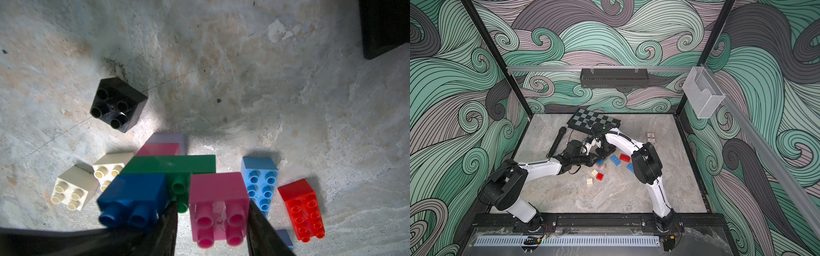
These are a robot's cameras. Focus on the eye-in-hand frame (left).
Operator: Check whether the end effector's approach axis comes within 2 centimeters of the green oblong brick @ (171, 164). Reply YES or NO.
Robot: NO
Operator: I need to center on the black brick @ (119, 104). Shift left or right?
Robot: left
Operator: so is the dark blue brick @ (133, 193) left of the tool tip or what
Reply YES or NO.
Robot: YES
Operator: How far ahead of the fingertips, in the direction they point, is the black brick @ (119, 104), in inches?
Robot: 1.7 inches
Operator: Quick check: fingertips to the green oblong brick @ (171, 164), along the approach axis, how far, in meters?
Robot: 0.015 meters
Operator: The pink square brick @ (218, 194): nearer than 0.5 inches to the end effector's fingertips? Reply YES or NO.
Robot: NO
